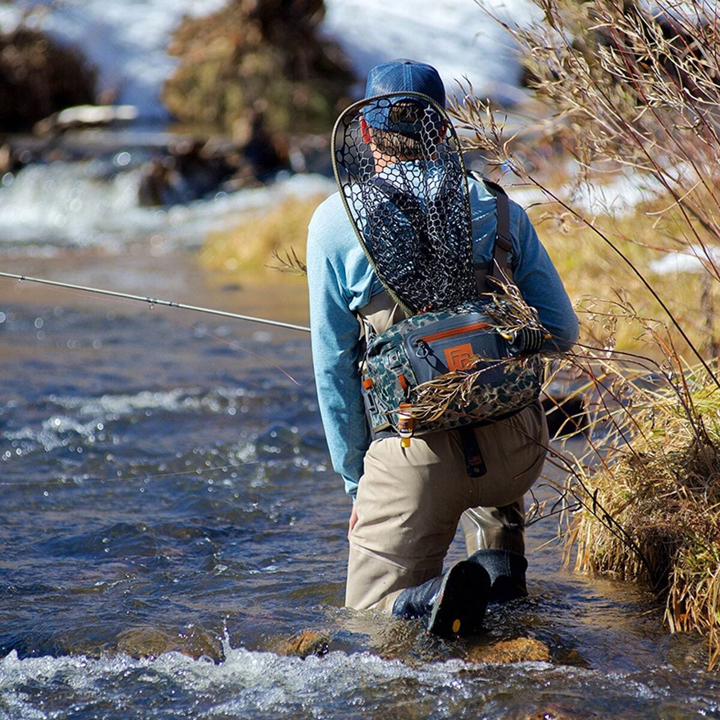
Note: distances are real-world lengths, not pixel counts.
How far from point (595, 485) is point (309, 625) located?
125cm

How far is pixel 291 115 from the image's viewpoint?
1741 inches

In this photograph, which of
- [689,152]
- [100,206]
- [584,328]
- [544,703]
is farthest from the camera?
[100,206]

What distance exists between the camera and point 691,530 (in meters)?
6.16

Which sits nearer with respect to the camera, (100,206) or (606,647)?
(606,647)

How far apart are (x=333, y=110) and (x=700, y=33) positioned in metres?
39.4

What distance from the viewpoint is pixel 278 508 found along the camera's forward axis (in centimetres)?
951

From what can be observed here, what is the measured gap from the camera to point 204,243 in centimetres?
2903

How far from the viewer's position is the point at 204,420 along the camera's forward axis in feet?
41.1

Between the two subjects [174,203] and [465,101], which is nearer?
[465,101]

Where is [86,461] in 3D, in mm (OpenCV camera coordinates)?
(-1506, 556, 10961)

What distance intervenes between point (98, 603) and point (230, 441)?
4502mm

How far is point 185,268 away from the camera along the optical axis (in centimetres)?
2562

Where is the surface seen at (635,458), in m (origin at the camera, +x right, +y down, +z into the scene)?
(0.94, 0.33, 6.77)

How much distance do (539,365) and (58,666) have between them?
67.8 inches

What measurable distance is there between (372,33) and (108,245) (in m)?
23.1

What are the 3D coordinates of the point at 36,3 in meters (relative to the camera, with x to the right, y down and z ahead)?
(-8.03, -8.87, 49.53)

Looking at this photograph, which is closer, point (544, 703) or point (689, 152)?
point (544, 703)

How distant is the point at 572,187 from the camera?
284 inches

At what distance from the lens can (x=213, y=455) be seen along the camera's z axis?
11102mm

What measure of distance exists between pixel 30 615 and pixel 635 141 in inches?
105

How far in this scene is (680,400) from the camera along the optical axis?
615 centimetres

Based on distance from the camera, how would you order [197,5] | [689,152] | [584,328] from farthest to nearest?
1. [197,5]
2. [584,328]
3. [689,152]
